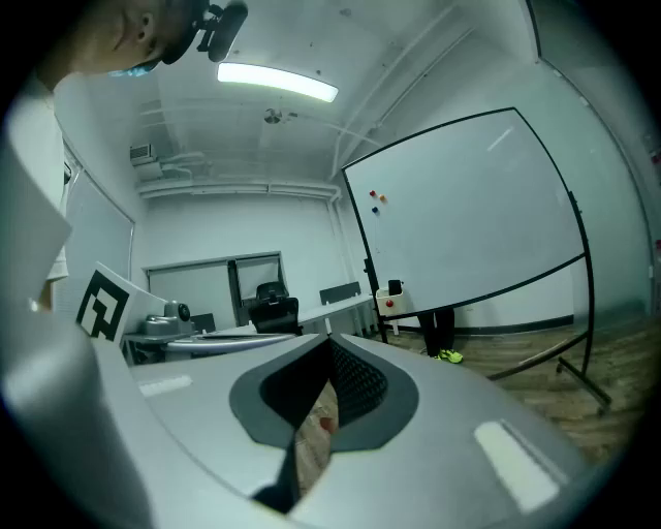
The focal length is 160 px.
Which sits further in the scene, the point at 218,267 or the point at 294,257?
the point at 294,257

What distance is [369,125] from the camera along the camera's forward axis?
2022 mm

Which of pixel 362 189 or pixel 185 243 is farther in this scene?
pixel 185 243

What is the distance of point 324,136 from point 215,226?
7.994ft

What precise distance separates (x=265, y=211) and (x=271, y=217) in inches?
5.68

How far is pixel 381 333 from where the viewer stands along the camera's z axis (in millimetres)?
746

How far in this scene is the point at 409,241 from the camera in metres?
0.699

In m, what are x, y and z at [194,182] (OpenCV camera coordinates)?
(-2.004, -1.145, 1.720)

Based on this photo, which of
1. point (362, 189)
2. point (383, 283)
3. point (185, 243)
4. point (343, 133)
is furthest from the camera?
point (343, 133)

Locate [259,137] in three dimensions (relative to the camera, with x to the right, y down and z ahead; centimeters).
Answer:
(-118.0, -202.4, 206.3)

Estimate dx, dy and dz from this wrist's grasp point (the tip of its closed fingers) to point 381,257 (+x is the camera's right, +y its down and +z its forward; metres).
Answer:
(0.261, -0.066, 0.658)

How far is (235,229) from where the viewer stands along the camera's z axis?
2248 millimetres

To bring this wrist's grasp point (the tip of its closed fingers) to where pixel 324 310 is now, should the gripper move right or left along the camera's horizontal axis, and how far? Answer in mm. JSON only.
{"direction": "left", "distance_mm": 81}

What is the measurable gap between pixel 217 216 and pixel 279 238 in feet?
3.545

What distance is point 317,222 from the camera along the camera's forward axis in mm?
2976

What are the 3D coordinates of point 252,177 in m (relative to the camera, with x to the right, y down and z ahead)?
(-1.244, -1.316, 2.155)

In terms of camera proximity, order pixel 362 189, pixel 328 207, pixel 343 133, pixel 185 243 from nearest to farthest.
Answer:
pixel 362 189 → pixel 185 243 → pixel 343 133 → pixel 328 207

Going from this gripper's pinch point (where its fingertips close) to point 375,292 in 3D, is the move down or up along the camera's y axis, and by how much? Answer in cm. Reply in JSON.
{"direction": "down", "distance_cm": 11.2}

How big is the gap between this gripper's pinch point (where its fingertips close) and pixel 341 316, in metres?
2.593

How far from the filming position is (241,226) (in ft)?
7.532

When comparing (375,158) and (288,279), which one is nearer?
(375,158)

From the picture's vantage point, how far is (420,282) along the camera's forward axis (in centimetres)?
66.8

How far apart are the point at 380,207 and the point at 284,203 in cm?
237.9

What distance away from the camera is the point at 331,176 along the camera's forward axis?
298.6 cm

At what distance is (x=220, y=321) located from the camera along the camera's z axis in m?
1.900

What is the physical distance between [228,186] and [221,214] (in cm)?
45.8

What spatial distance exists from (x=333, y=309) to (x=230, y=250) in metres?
1.776
